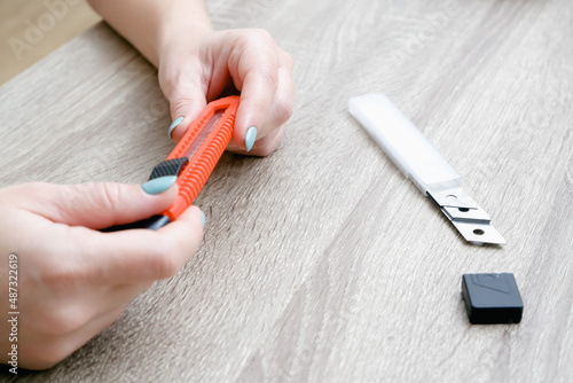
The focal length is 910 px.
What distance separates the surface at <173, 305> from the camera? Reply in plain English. From the lens, the surface at <173, 305> is about 464 mm away.
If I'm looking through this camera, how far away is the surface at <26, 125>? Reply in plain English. In camera coordinates, the surface at <26, 125> has a depth of 582 mm.
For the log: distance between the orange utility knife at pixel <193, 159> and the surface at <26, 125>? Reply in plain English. Measured in 3D, the distance from the orange utility knife at pixel <193, 159> to the surface at <26, 125> is 163 mm.
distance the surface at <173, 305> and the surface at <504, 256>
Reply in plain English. The distance from the surface at <173, 305> to the surface at <504, 256> is 173 mm.
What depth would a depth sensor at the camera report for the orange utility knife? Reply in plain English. The distance between the lens and the orange utility knife is 471 mm.
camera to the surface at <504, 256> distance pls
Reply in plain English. The range from the camera to the surface at <504, 256> is 477 mm.
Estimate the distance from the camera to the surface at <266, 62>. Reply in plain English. Seen from the camera, the surface at <266, 62> lies at a depth of 547 mm.
